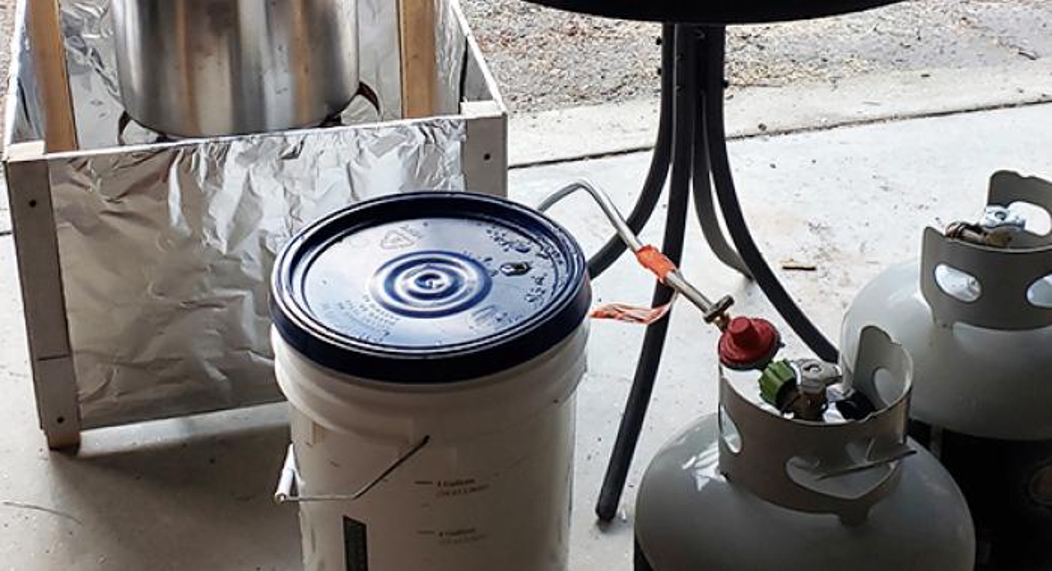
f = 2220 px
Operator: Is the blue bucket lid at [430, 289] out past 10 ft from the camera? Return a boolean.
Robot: false
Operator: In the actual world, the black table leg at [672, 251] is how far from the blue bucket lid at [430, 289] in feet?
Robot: Best guess: 1.6 ft.
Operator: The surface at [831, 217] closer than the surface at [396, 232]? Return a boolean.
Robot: false
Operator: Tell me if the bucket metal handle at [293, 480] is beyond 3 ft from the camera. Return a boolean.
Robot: true
